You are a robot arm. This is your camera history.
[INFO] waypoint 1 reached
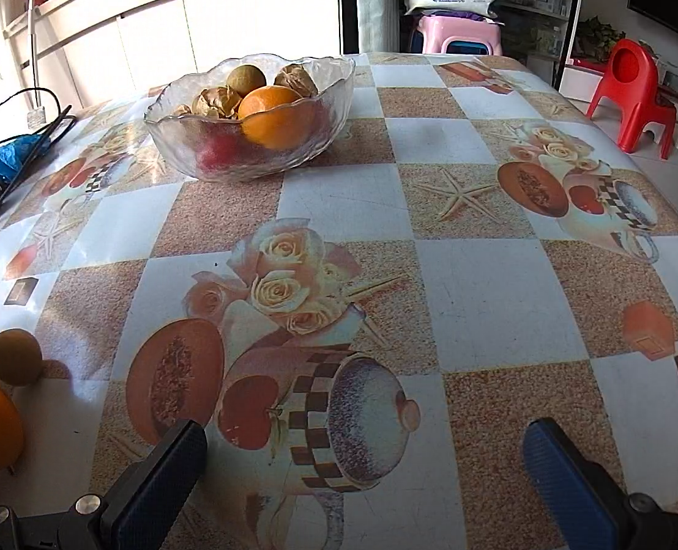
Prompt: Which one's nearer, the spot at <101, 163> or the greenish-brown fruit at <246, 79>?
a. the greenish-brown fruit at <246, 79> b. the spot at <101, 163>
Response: a

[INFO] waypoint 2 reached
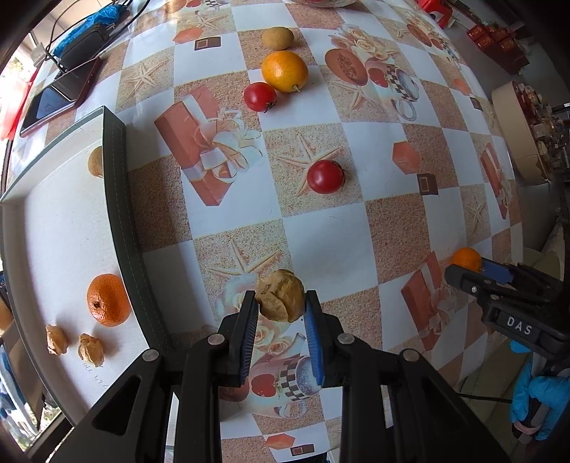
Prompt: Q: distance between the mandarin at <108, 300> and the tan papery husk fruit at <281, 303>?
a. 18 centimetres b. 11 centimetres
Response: b

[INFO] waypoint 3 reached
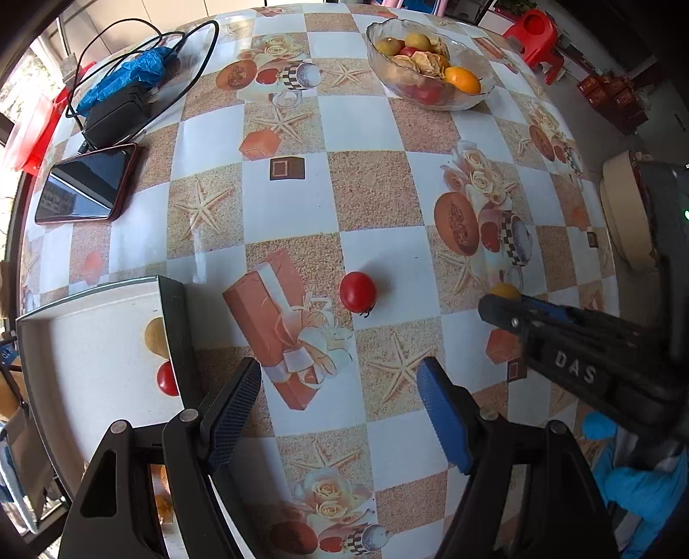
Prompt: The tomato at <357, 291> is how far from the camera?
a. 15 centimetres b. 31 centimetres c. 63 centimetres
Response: a

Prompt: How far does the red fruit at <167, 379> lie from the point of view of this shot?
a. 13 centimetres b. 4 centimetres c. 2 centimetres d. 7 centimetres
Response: a

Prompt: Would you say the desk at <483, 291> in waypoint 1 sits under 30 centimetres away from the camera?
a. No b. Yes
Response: b

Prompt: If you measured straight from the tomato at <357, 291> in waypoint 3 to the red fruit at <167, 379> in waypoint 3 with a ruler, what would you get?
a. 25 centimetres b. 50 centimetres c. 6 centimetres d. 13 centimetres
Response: d

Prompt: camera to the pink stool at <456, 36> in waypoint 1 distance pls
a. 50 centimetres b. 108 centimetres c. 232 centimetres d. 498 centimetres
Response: b

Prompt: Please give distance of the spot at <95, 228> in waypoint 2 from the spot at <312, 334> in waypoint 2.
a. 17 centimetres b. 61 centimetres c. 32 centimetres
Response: a

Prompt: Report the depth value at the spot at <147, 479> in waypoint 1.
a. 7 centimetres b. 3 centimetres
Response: a

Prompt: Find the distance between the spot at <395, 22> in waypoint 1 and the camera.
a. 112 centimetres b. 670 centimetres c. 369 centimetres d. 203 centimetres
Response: a

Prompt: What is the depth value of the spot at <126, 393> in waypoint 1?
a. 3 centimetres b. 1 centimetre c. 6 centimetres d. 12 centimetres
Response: d

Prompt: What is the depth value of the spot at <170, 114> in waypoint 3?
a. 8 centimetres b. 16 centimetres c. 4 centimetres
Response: b

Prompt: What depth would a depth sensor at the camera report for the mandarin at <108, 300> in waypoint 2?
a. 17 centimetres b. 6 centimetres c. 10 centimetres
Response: c

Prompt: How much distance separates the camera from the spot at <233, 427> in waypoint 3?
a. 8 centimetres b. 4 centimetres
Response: a

